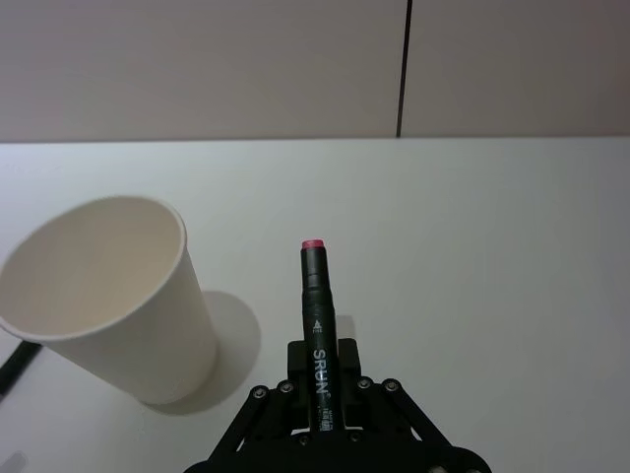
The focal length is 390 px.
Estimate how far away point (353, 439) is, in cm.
12.0
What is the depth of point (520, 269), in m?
0.30
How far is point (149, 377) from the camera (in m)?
0.21
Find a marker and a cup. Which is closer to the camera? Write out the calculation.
Marker: at (318, 309), depth ~ 17.4 cm
Cup: at (99, 288), depth ~ 23.3 cm
Depths: 17.4 < 23.3
Answer: marker
